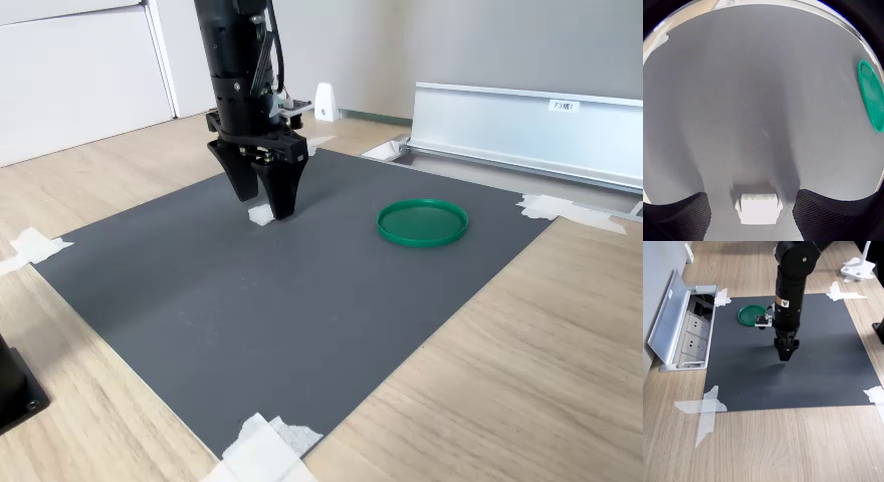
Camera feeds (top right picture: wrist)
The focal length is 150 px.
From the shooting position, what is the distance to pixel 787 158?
8.3cm

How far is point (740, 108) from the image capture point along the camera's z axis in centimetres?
8.3

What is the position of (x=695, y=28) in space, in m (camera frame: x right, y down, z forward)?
(-0.064, -0.093, 0.085)

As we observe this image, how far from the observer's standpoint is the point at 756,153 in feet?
0.271

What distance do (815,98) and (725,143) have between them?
0.209ft

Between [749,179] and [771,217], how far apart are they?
33 mm

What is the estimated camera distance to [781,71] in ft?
0.283

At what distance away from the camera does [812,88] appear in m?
0.087

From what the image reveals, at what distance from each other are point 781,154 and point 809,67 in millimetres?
62

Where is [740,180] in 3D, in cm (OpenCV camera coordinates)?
(-1.4, 3.7, 8.1)

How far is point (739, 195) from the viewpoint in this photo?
80 mm

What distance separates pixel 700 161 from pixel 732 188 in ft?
0.090

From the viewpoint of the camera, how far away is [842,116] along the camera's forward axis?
87 millimetres

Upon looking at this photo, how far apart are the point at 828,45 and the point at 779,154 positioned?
0.103m

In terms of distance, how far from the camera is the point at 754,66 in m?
0.085

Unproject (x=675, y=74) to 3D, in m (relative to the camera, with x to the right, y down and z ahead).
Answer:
(-0.067, -0.036, 0.082)

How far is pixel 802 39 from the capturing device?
0.089 meters
